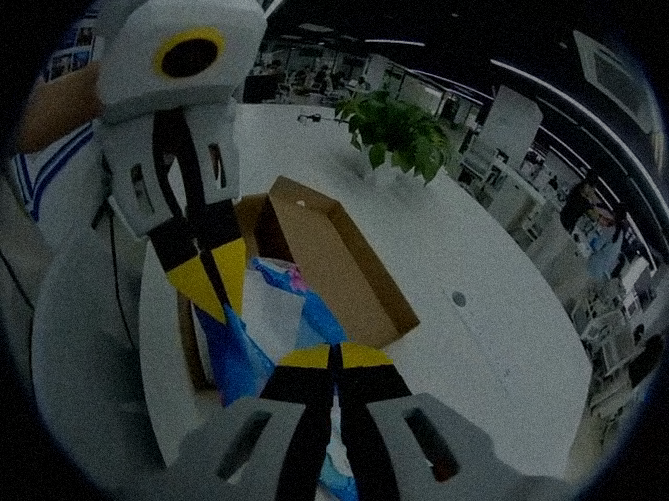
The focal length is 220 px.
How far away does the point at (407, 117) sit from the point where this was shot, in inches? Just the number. 18.9
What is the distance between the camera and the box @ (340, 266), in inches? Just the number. 14.0
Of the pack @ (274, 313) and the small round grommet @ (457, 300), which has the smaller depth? pack
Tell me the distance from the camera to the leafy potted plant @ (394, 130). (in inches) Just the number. 20.3
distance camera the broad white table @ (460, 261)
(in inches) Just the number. 20.1
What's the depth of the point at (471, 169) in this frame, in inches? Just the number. 100.5
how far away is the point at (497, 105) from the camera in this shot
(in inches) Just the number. 133.4
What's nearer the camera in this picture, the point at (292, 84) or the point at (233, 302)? point at (233, 302)
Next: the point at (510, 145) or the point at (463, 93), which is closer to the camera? point at (510, 145)
